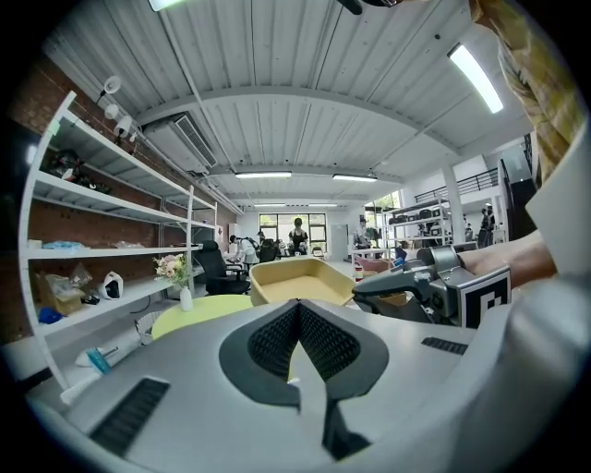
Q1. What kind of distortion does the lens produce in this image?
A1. Strong fisheye distortion with dark corners

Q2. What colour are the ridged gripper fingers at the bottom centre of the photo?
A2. Dark grey or black

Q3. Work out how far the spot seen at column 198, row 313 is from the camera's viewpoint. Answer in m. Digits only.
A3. 0.58

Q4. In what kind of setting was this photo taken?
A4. It was taken in a large indoor workspace with shelving units and people in the background.

